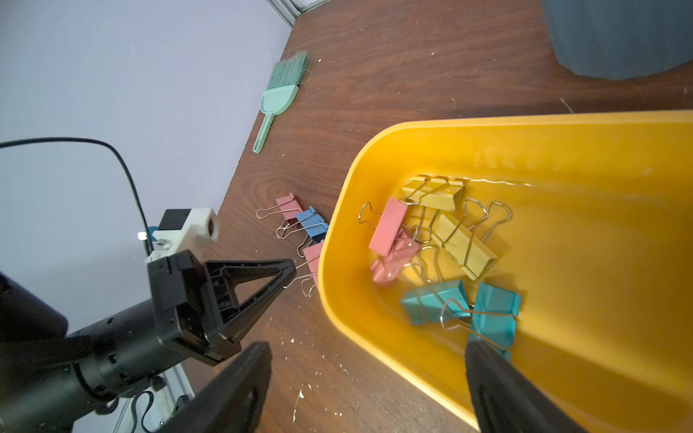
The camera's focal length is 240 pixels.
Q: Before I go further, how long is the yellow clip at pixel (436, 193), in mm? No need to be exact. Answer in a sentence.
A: End to end, the yellow clip at pixel (436, 193) spans about 54 millimeters.
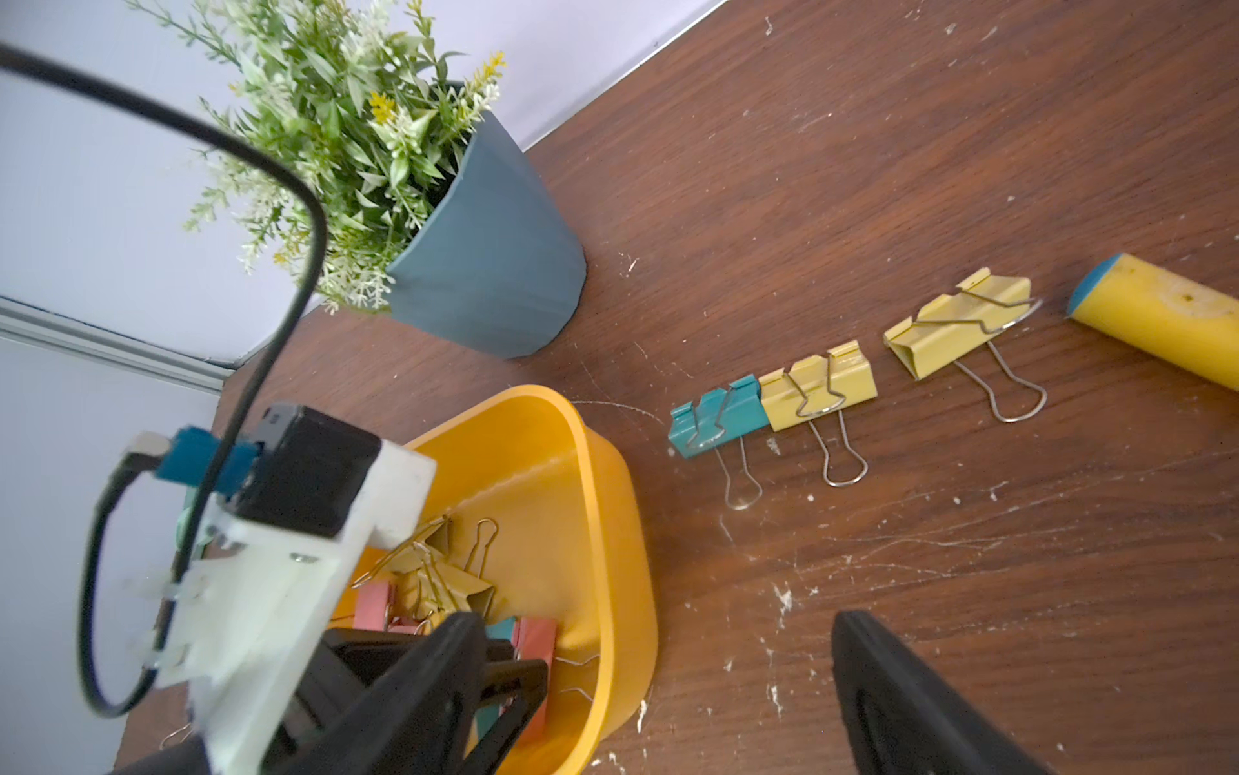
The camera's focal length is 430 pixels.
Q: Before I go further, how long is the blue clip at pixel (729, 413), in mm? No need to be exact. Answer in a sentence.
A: End to end, the blue clip at pixel (729, 413) spans about 51 millimeters.
